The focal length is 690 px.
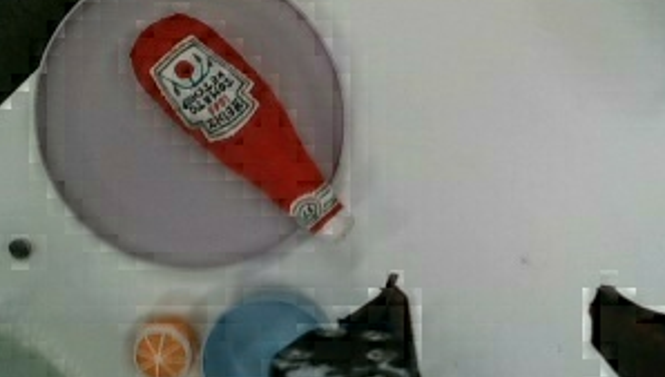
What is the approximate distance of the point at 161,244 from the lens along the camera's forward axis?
55.7cm

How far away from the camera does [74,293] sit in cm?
55.8

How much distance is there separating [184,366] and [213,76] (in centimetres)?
22.3

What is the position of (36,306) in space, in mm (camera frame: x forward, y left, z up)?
(558, 233, -93)

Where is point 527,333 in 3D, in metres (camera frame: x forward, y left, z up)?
(0.548, -0.157, -0.117)

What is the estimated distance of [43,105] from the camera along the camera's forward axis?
1.767ft

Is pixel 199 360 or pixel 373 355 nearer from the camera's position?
pixel 373 355

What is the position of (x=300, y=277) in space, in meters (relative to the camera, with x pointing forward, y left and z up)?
(0.554, 0.026, -0.072)

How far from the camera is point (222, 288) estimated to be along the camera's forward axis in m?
0.555

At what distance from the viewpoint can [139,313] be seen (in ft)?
1.826

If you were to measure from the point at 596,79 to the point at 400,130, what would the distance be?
16.6 centimetres

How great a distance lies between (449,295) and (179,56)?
278 millimetres

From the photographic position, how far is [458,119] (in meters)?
0.555

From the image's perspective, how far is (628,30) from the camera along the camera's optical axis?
0.554m

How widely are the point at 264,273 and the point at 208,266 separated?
0.146 feet

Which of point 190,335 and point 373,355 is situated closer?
point 373,355

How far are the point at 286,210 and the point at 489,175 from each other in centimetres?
16.8

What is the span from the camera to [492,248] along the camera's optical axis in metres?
0.551

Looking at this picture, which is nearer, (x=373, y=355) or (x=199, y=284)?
(x=373, y=355)

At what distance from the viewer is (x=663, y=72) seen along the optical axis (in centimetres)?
55.2

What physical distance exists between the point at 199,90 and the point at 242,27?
7.0 cm
